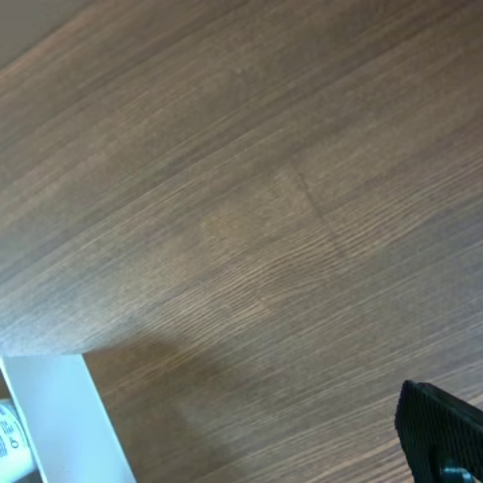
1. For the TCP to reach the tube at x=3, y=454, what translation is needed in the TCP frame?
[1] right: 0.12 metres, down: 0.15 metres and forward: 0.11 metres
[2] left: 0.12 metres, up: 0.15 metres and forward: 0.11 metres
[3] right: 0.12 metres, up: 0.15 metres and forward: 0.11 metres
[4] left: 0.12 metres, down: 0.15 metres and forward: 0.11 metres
[4] left: 0.12 metres, down: 0.15 metres and forward: 0.11 metres
